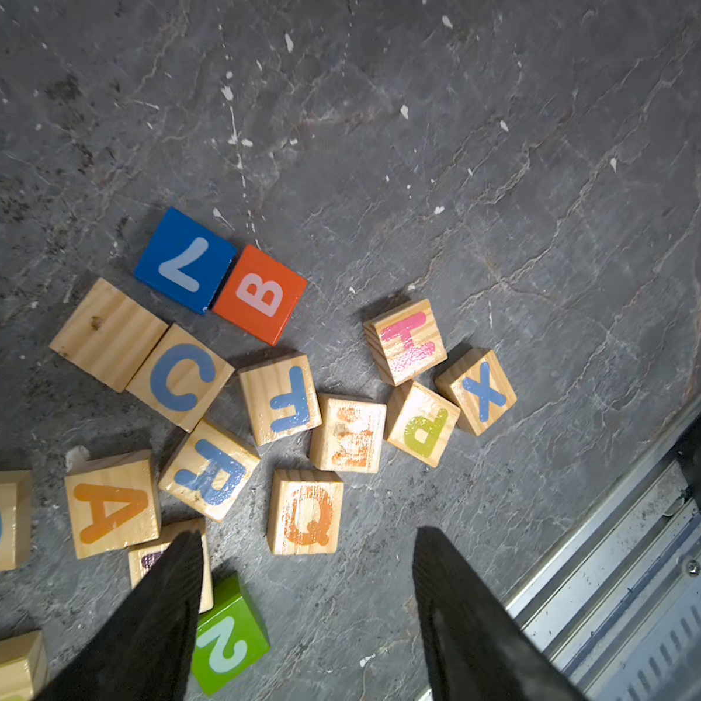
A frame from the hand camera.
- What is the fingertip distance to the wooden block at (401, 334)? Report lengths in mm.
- The straight-line distance between the gripper tips and the wooden block at (401, 334) is 107 millimeters.
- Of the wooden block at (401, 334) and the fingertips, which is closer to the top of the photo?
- The wooden block at (401, 334) is nearer the top of the photo than the fingertips.
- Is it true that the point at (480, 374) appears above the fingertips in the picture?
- Yes.
